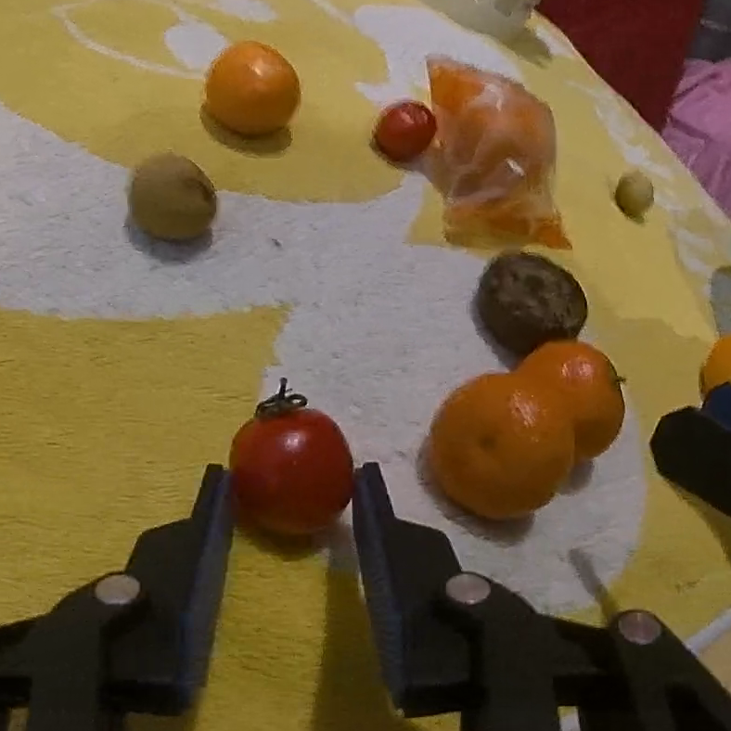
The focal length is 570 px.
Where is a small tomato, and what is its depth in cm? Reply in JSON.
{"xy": [405, 129], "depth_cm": 23.6}
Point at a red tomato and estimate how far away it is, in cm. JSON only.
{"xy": [291, 472], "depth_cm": 11.9}
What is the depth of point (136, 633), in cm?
7.3
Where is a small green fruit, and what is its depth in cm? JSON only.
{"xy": [634, 192], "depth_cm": 29.3}
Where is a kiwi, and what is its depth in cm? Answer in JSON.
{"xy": [171, 197], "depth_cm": 16.4}
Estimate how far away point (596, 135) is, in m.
0.362
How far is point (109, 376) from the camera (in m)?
0.144
